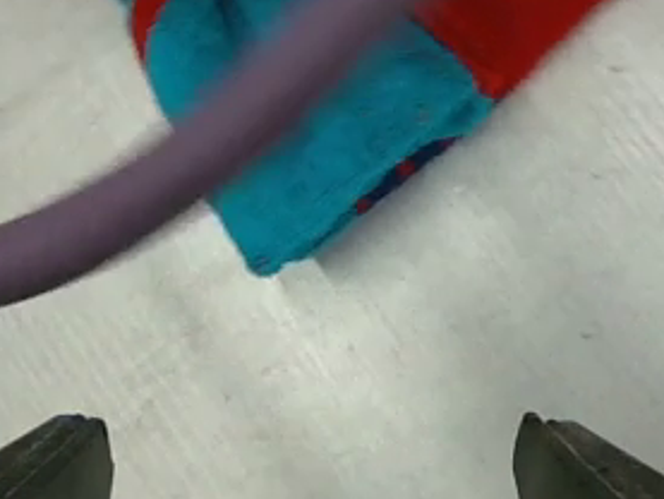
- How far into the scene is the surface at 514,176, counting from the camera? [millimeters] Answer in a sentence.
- Along the camera's viewing axis, the surface at 514,176 is 264 millimeters out.
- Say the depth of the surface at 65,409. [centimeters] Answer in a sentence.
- The distance between the lens and the surface at 65,409 is 30.2 centimeters.
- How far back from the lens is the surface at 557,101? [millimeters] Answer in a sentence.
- The camera is separated from the surface at 557,101 by 261 millimeters.
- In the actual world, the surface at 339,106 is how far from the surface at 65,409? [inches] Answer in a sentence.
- Measured in 3D, the distance from the surface at 339,106 to the surface at 65,409 is 5.4 inches.
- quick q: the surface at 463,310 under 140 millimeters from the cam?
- nope
